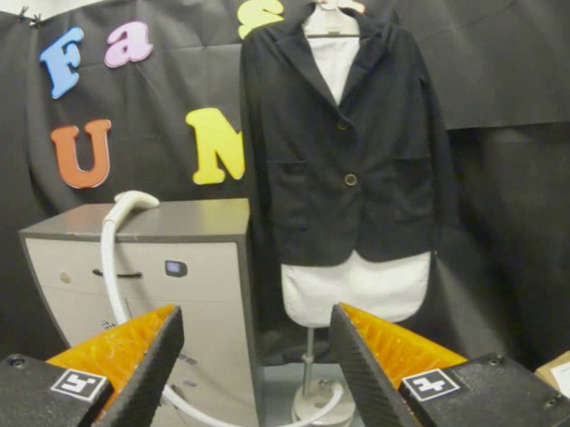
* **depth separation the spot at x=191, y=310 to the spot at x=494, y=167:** 16.3 cm
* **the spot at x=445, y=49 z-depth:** 73.5 cm
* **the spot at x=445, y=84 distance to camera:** 79.3 cm
